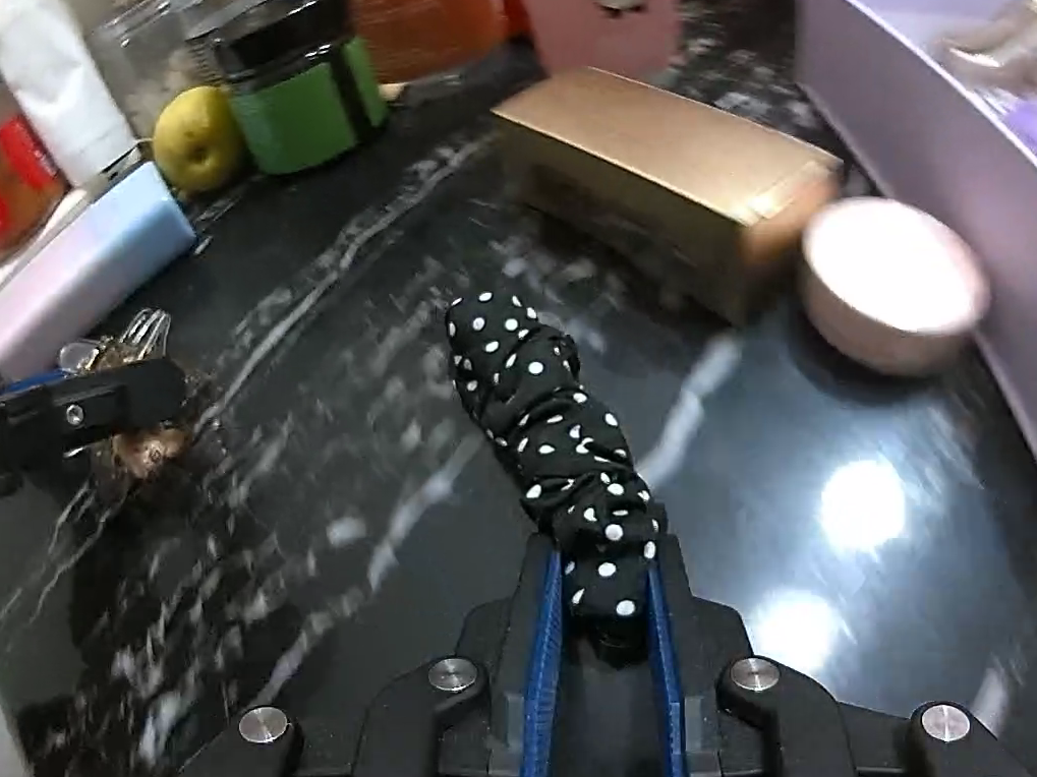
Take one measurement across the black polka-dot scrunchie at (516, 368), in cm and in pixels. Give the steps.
True size ≈ 2.6 cm
Edges: (515, 477), (617, 424)
Size in the image = sqrt((617 - 515)^2 + (477 - 424)^2) = 115 px
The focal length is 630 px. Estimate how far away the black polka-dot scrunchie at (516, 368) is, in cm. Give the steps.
Distance from the camera = focal length * true size / size in the image = 630 * 2.6 / 115 = 14.2 cm
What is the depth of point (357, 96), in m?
0.248
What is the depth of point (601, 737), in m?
0.109
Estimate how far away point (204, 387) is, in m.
0.183
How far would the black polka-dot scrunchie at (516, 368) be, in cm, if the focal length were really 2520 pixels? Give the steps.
Distance from the camera = focal length * true size / size in the image = 2520 * 2.6 / 115 = 57.0 cm
